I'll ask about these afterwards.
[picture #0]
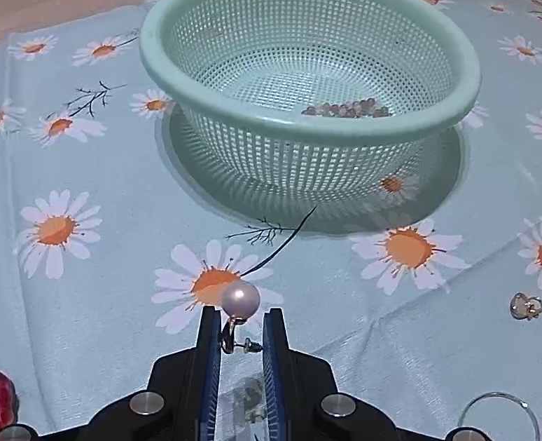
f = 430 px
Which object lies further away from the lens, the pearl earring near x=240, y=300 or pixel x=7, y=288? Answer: Pixel x=7, y=288.
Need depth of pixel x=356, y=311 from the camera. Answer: 20.2 cm.
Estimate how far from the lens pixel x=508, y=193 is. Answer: 25.9 cm.
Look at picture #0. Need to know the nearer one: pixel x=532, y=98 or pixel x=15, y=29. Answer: Pixel x=532, y=98.
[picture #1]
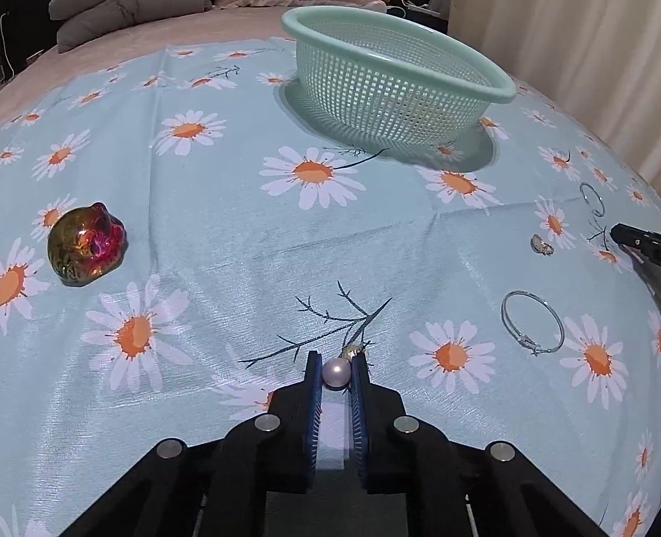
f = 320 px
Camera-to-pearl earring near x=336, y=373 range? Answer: 11.5 cm.
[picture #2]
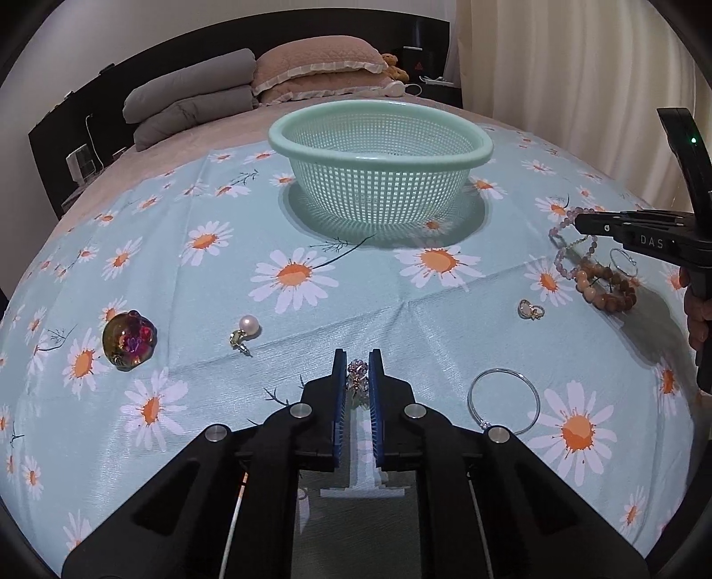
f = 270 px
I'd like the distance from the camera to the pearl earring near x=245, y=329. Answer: 15.0 cm.
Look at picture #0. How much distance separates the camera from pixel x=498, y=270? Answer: 22.1 cm.
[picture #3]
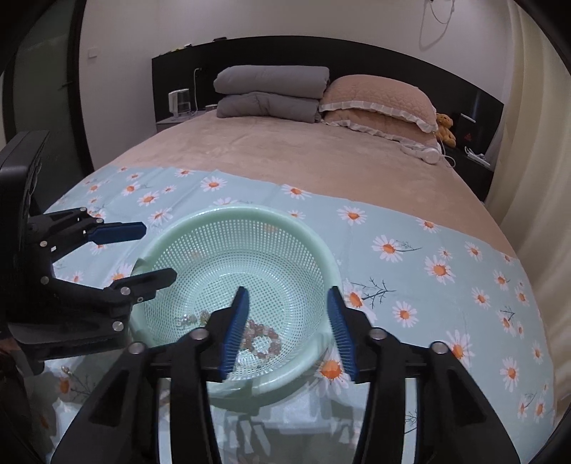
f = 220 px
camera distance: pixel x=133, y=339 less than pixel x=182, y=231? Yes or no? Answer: Yes.
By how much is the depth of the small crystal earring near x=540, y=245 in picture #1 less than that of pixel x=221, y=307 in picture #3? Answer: 5.3 cm.
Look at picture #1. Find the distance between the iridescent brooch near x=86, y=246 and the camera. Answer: 11.8 cm.
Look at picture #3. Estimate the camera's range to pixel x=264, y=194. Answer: 43.8 cm.
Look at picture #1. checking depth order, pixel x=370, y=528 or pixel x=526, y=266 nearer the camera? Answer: Pixel x=370, y=528.
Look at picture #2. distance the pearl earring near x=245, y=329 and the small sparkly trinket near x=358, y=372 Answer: 7.1 cm.
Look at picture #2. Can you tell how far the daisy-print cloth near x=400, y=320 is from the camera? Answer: 16.1 cm.
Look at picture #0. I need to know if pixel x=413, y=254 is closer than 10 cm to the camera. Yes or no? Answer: No.
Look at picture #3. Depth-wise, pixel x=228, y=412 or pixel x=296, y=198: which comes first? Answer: Pixel x=228, y=412.
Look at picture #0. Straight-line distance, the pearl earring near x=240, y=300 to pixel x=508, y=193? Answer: 21.8 cm.
